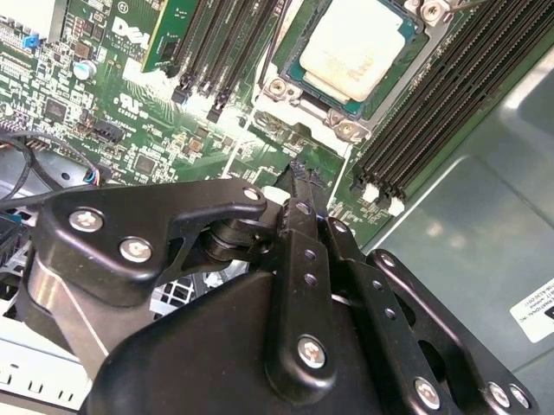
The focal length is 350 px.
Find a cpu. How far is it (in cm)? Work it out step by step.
Location: (355, 52)
Edge pixels: (319, 22), (389, 68)
Span in the image = sqrt((389 - 319)**2 + (68 - 22)**2) = 84 px
True span ~ 4.3 cm
Depth = focal length * true span / span in the image = 350 * 4.3 / 84 = 17.9 cm
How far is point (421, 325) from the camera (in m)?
0.10
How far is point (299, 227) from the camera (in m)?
0.11
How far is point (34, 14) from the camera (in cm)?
16.6
